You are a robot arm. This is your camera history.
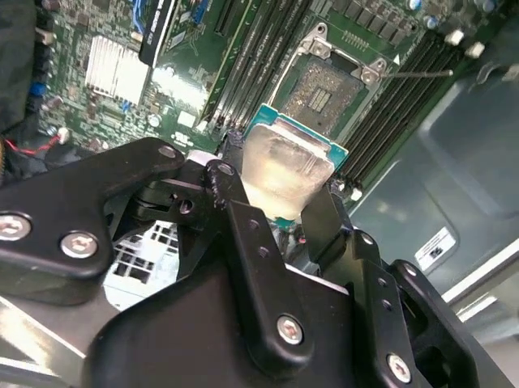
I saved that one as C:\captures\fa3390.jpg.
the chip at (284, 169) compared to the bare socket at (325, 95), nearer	the chip
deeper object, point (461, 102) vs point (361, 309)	point (461, 102)
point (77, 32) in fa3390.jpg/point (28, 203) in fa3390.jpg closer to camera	point (28, 203) in fa3390.jpg
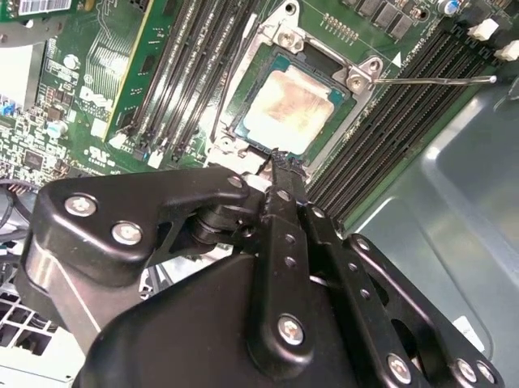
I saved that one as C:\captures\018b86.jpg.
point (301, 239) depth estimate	0.096 m
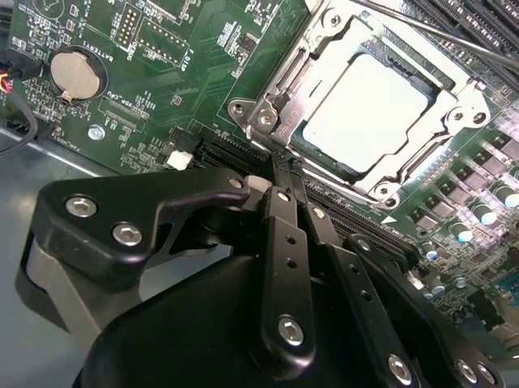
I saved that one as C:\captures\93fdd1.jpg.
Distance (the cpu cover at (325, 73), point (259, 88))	0.028 m
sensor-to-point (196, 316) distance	0.065 m
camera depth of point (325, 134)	0.142 m
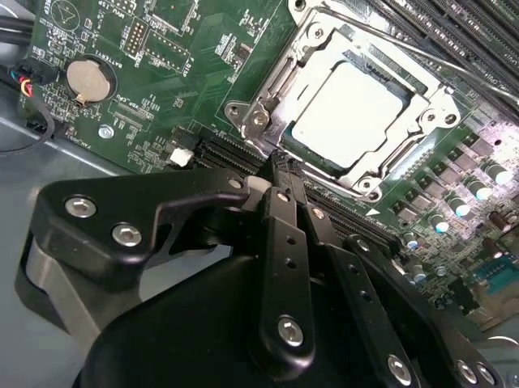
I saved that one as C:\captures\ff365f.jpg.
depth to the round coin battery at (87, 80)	0.150 m
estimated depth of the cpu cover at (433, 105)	0.152 m
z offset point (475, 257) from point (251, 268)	0.128 m
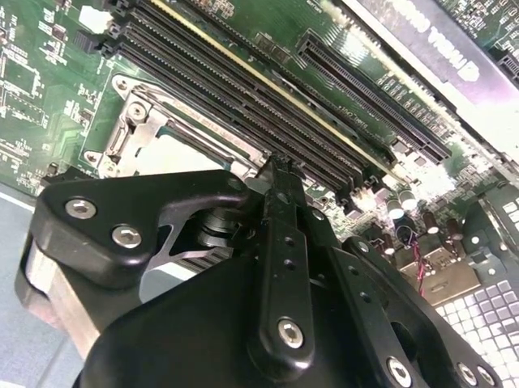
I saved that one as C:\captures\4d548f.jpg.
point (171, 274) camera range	0.244 m
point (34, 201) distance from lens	0.218 m
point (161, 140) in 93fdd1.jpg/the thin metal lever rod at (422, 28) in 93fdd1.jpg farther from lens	point (161, 140) in 93fdd1.jpg
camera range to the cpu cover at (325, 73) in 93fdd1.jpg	0.129 m
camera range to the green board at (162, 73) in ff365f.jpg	0.153 m
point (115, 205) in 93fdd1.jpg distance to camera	0.075 m
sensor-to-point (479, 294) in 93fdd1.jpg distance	0.205 m
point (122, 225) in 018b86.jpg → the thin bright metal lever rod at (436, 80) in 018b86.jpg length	0.136 m
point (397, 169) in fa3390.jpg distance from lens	0.290 m
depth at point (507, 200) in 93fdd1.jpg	0.158 m
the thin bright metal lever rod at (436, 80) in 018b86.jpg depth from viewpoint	0.136 m
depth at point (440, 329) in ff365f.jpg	0.088 m
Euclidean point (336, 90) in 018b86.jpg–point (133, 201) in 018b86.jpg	0.141 m
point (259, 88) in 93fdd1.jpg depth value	0.140 m
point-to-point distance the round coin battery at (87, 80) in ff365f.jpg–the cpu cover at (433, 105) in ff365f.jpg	0.164 m
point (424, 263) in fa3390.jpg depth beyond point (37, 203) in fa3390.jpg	0.159 m
